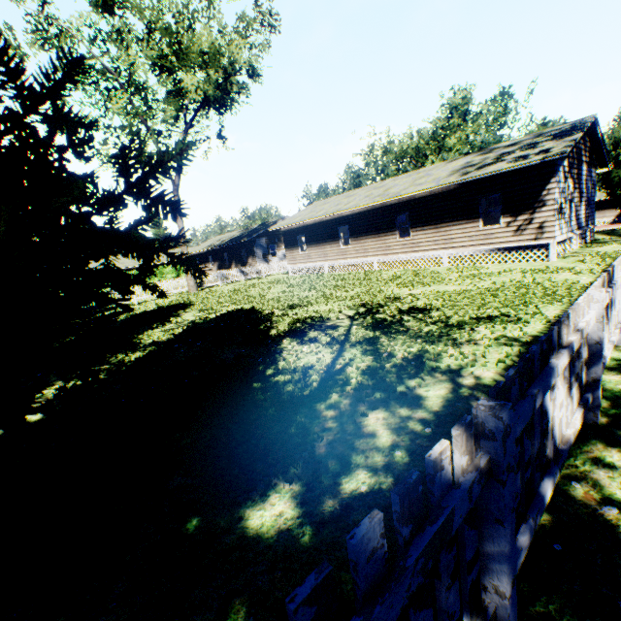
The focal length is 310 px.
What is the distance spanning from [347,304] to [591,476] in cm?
906

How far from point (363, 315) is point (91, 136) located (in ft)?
25.8

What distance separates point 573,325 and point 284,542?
9.61ft

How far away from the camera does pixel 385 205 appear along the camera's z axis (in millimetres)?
19953

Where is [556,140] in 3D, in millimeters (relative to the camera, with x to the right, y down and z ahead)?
(11270, -7802, 14227)

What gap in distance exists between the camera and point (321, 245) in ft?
82.6

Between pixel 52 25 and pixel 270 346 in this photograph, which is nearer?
pixel 270 346

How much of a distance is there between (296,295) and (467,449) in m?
14.7

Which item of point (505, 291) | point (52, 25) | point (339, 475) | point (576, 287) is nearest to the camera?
point (339, 475)

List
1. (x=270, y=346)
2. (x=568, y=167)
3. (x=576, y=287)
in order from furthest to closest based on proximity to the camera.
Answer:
(x=568, y=167) > (x=576, y=287) > (x=270, y=346)

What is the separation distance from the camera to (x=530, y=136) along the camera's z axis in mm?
17344

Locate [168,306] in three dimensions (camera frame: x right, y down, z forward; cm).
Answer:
(-899, -28, 1964)

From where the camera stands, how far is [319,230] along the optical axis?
81.9 feet

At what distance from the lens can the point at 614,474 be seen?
259 cm

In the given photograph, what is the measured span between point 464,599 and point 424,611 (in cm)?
46

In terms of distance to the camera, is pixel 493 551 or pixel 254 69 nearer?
pixel 493 551

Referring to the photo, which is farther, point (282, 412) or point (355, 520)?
point (282, 412)

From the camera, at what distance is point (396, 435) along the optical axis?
3533mm

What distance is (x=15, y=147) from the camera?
8.19ft

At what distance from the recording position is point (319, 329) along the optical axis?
8.74 metres

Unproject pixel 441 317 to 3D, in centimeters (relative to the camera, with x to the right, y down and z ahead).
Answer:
(339, 19, 805)

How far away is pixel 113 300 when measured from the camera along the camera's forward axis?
2.37 m

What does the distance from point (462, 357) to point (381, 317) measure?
13.3ft
